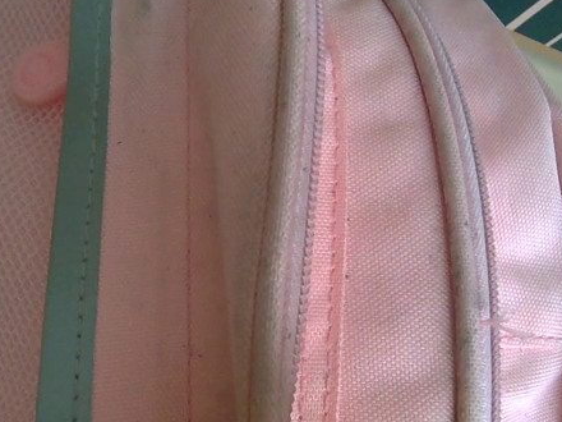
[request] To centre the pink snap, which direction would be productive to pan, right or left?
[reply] left
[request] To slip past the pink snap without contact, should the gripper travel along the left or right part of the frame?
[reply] right
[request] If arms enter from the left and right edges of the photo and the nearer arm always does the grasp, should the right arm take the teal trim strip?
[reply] no
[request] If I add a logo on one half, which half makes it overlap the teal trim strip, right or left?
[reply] left
